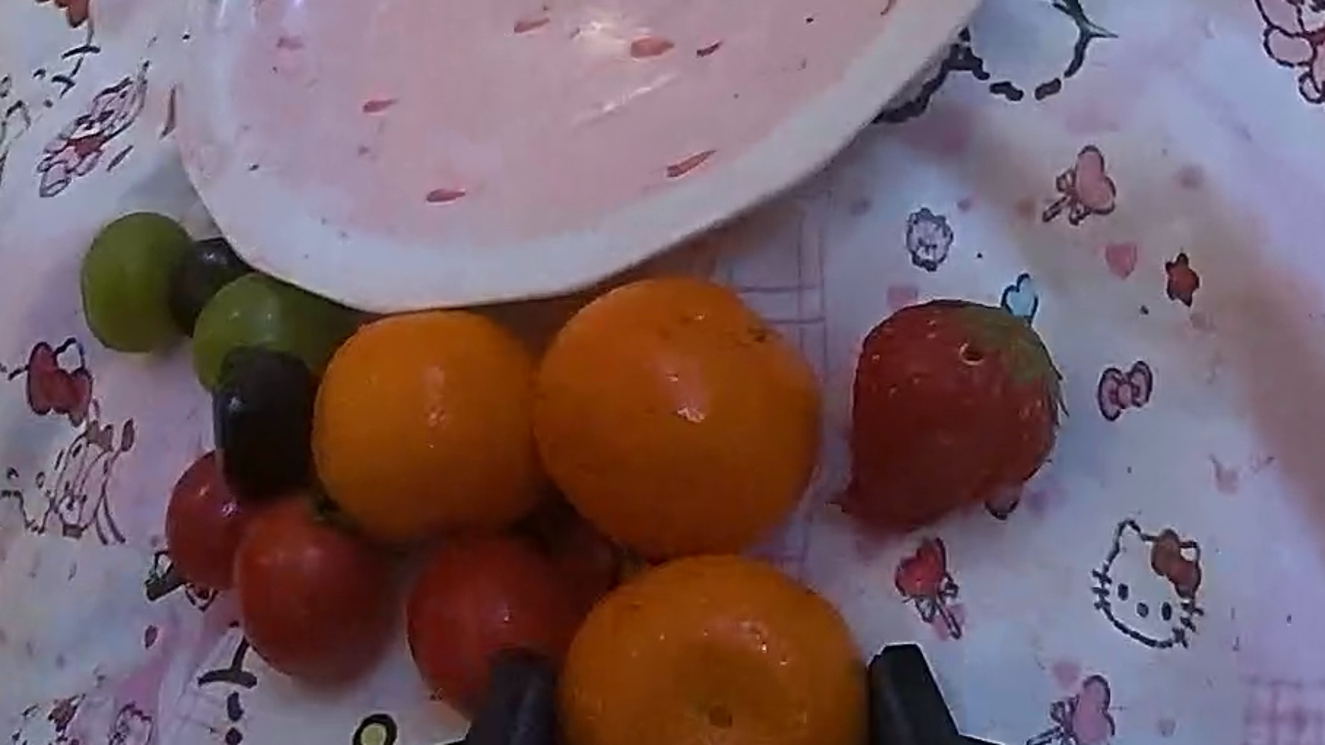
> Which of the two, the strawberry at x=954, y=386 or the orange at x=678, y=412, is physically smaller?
The strawberry.
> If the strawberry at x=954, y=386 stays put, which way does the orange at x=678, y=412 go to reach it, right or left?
Right.
